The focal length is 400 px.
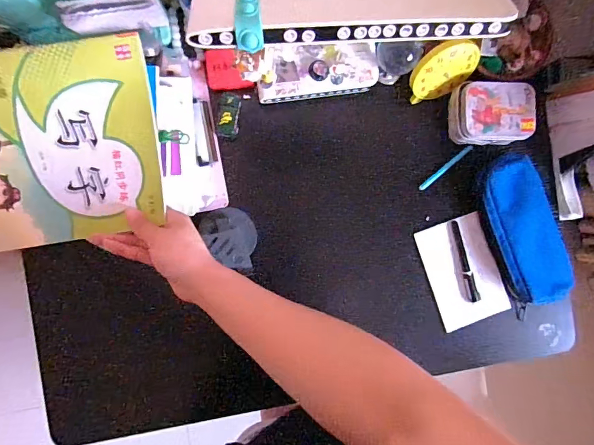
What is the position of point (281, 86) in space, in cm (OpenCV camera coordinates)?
(-2.0, -18.8, 55.4)

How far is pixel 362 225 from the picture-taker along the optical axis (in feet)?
2.047

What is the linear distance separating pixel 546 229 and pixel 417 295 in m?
0.220

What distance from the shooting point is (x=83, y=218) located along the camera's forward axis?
45.8cm

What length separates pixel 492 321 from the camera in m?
0.613

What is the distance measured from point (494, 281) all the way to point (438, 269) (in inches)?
3.45

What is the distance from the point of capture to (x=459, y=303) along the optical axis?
0.609 meters

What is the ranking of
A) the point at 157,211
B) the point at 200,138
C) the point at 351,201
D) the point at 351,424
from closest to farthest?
the point at 351,424 < the point at 157,211 < the point at 200,138 < the point at 351,201

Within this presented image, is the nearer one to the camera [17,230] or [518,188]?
[17,230]

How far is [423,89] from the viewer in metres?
0.567

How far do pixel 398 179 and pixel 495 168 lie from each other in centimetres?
13.9

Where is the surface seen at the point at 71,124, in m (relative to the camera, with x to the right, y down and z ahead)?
(-0.248, -0.109, 0.450)

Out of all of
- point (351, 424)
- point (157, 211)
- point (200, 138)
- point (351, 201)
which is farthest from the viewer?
point (351, 201)

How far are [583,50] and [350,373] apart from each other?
532mm

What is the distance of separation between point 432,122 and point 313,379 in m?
0.433

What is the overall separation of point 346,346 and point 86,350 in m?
0.419

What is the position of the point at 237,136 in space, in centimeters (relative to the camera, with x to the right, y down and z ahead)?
(-8.6, -12.5, 58.2)

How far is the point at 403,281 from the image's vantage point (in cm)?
60.6

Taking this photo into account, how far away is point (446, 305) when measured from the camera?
1.999 ft

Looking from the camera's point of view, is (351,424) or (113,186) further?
(113,186)

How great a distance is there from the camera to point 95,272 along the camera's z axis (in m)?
0.593

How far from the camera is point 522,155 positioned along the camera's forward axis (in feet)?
1.871

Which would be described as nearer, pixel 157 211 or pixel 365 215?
pixel 157 211
